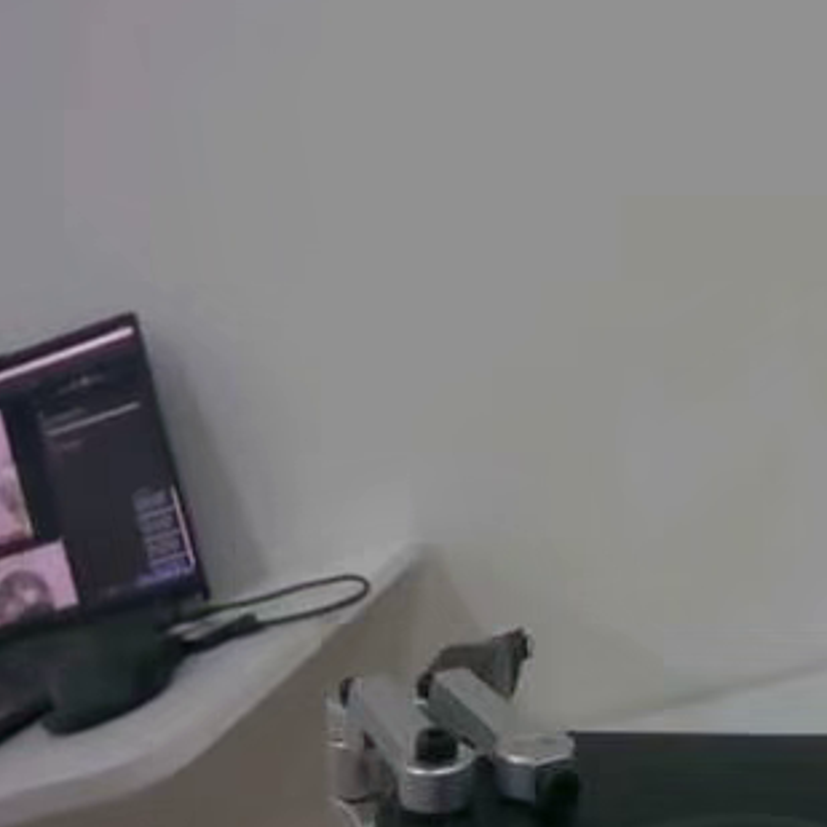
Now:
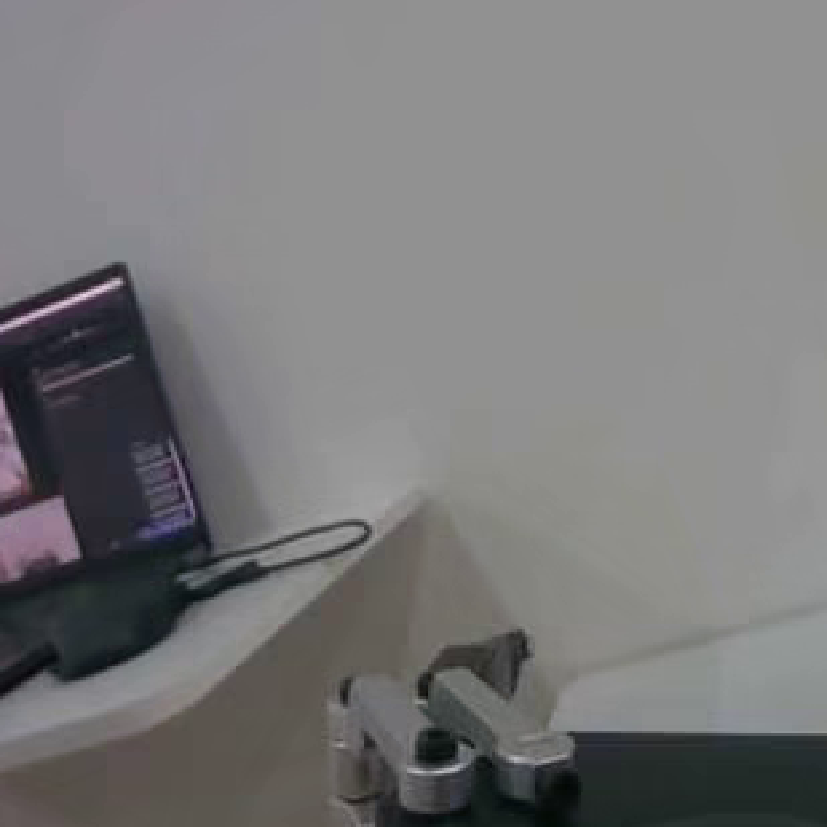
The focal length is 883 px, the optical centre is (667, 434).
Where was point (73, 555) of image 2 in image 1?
[70, 601]
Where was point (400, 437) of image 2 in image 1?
[400, 490]
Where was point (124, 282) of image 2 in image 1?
[133, 330]
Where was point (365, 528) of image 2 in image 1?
[363, 583]
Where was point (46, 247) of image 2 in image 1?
[59, 294]
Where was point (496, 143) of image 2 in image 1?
[505, 205]
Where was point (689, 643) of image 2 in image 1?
[683, 703]
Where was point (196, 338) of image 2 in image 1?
[203, 387]
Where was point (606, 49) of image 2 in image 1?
[615, 119]
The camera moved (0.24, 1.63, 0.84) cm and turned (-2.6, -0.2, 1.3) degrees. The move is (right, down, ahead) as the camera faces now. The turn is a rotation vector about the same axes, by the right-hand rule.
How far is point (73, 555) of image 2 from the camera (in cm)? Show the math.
Match in image 1: (70, 601)
Lens distortion: too large to triangulate
Depth by eye: about 75.8 cm
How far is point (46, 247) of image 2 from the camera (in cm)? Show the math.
Match in image 1: (59, 294)
Lens distortion: too large to triangulate
Depth by eye: about 76.4 cm
